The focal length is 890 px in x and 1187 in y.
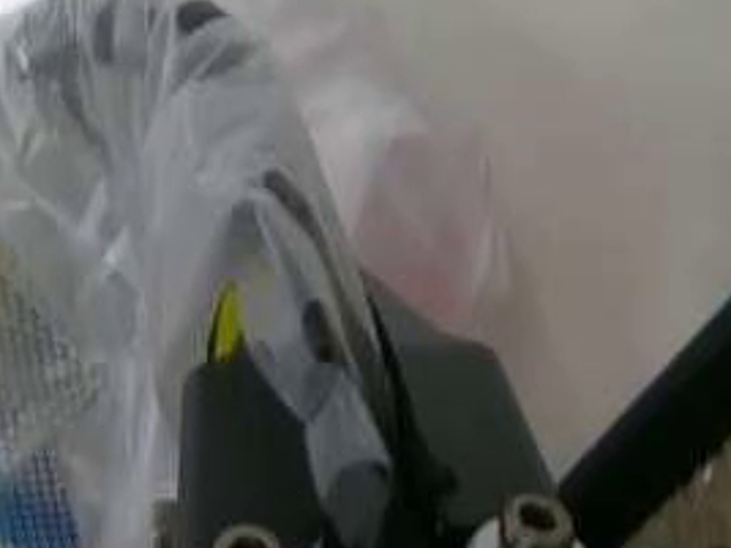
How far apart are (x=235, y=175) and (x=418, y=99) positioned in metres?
0.161

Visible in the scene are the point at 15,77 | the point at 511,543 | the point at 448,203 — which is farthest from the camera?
the point at 448,203

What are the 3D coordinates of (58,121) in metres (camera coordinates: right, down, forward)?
(-0.057, -0.021, 0.159)

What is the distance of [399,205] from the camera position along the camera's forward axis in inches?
11.23

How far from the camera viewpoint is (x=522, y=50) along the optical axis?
37.3cm

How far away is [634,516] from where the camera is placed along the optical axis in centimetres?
48.6

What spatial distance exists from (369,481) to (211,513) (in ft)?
0.060

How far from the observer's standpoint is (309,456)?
10.6 centimetres

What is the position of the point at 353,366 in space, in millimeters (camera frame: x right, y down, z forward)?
(-2, 8, 108)

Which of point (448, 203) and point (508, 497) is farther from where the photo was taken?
point (448, 203)

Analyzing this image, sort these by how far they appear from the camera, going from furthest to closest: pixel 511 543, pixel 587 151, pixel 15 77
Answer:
pixel 587 151 → pixel 15 77 → pixel 511 543

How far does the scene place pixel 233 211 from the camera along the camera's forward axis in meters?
0.121

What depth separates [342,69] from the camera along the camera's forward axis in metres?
0.271

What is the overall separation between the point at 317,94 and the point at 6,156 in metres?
0.122

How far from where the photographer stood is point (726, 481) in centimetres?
46.9

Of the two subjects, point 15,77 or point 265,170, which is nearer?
point 265,170

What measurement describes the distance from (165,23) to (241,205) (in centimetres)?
3.6

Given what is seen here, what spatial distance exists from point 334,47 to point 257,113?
0.142m

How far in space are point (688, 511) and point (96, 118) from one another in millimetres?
401

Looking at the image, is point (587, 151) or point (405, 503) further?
point (587, 151)

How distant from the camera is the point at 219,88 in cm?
13.4

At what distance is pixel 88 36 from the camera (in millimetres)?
148

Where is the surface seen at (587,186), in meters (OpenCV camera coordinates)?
(0.095, -0.028, 0.406)
